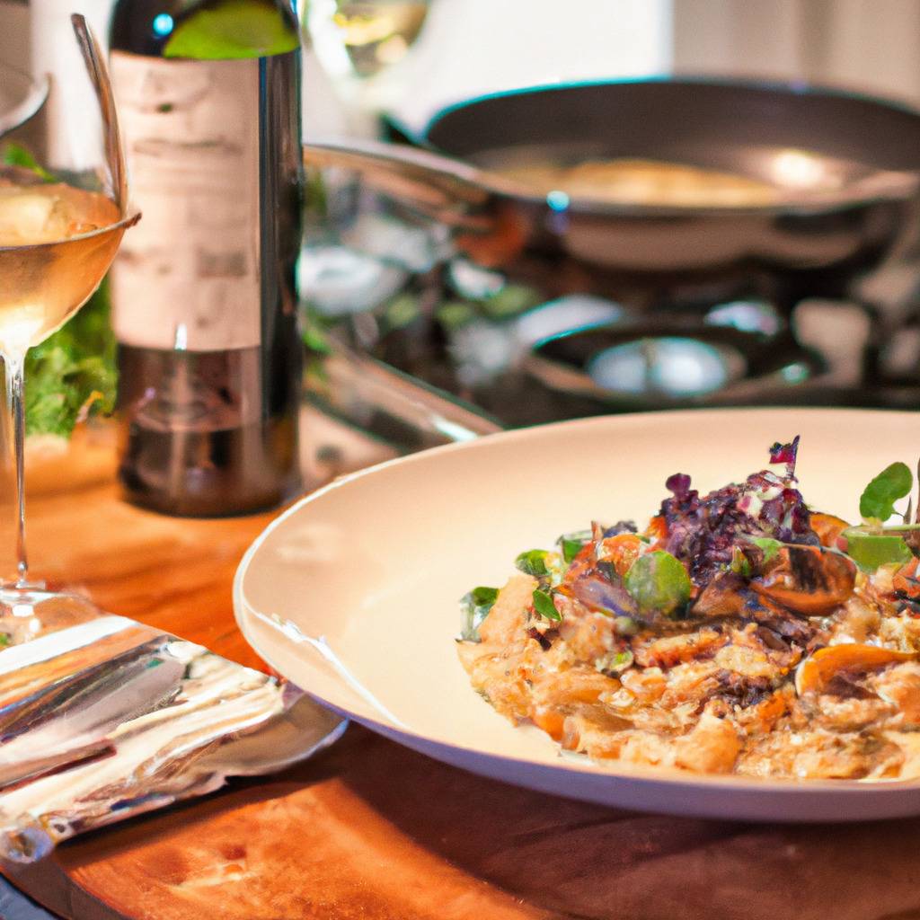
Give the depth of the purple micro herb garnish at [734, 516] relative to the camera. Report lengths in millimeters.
671 millimeters.
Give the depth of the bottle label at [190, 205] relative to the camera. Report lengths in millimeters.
797 millimeters.
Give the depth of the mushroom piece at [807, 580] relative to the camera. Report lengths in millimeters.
646 millimeters.
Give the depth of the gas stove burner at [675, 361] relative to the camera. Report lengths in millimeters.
1009 millimeters.
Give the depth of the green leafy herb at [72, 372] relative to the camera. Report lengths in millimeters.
843 millimeters.
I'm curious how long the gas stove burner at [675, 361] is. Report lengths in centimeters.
14.0 centimeters.
